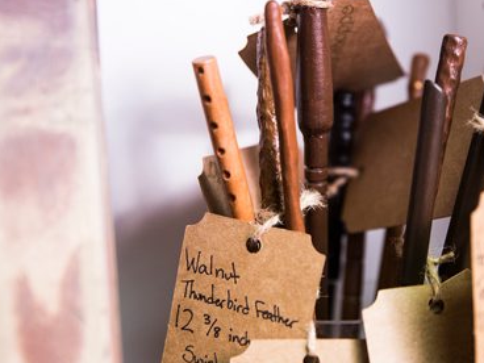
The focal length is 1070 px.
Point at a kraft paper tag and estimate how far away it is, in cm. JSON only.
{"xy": [346, 46], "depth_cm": 64.3}
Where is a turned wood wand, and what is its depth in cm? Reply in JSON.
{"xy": [479, 157], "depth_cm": 53.6}
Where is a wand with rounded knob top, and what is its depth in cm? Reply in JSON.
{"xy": [313, 91], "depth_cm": 55.4}
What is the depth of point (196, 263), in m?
0.549
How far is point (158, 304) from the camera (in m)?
0.672
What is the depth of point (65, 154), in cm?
48.3
